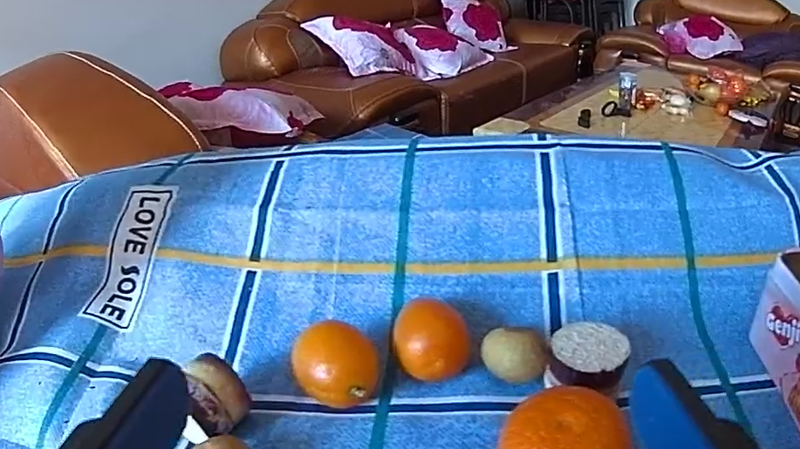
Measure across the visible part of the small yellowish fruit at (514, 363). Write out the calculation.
Actual span ≈ 2.4 cm
Opposite edges: (514, 327), (514, 384)
Span in pixels = 384 - 327 = 57 px
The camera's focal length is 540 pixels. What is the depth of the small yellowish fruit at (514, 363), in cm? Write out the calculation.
Depth = focal length × actual span / span in pixels = 540 × 2.4 / 57 = 22.7 cm
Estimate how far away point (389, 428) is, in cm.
20.5
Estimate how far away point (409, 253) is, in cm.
27.5
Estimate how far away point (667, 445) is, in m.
0.087
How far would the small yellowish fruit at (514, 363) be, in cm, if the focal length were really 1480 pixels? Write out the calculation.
Depth = focal length × actual span / span in pixels = 1480 × 2.4 / 57 = 62.3 cm
